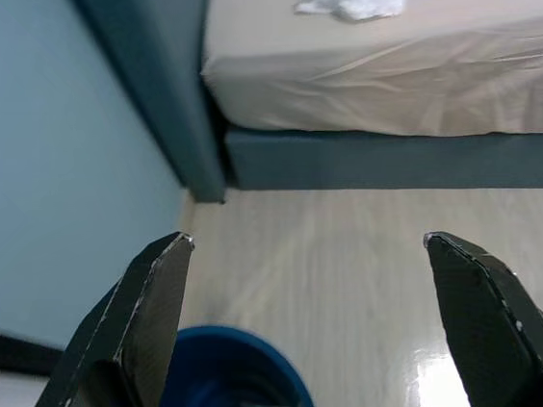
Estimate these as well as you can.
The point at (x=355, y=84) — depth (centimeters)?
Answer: 68.0 centimeters
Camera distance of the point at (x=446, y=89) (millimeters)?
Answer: 664 millimeters
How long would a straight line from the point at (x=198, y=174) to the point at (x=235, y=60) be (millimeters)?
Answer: 300 millimeters
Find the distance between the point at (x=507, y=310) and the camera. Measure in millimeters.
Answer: 73 millimeters
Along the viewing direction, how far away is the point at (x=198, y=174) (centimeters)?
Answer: 91.7 centimeters
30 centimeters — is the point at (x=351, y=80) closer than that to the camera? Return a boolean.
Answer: false
